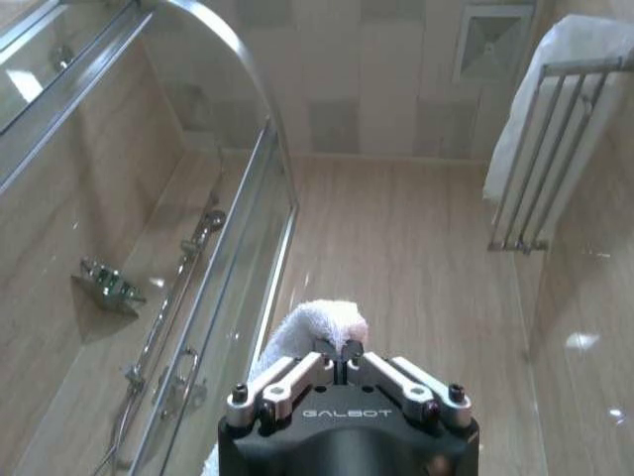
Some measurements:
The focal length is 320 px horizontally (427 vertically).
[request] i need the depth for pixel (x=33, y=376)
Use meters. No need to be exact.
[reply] The z-distance from the camera to pixel (x=33, y=376) is 1.3 metres.
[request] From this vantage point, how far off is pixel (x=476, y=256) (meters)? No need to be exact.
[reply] The range from the camera to pixel (x=476, y=256) is 1.5 metres.
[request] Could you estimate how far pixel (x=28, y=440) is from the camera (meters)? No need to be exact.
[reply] The distance from the camera to pixel (x=28, y=440) is 1.3 metres.
